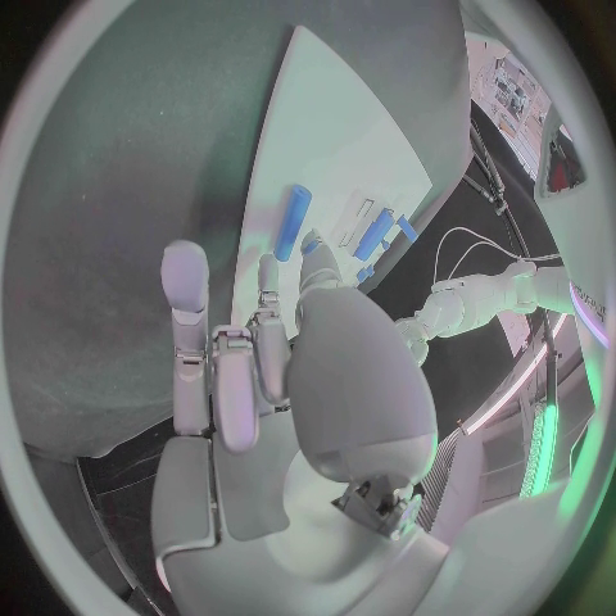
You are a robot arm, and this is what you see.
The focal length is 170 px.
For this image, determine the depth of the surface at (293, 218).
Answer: around 11.1 cm
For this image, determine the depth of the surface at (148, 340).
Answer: around 12.0 cm
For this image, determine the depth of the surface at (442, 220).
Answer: around 57.4 cm
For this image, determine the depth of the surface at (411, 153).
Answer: around 14.8 cm
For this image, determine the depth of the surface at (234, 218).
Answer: around 10.4 cm
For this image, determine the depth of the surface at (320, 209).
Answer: around 14.2 cm
